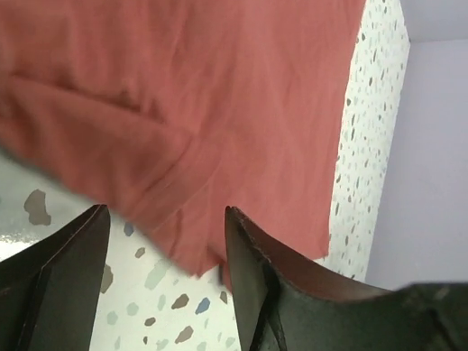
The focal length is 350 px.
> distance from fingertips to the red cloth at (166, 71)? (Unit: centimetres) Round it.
11 cm
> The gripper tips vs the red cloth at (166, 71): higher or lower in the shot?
lower
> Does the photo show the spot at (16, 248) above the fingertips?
no
